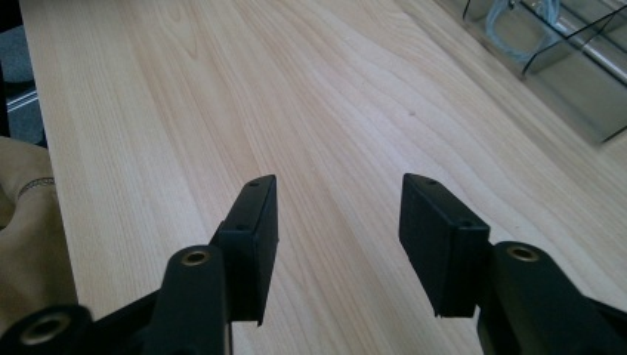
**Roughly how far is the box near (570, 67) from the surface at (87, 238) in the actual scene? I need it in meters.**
0.330 m or so.

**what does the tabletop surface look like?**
It has a light wood grain pattern.

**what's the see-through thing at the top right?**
a clear tray or organizer

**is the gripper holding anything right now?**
No, the jaws are open with nothing between them.

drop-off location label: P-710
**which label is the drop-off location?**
P-710

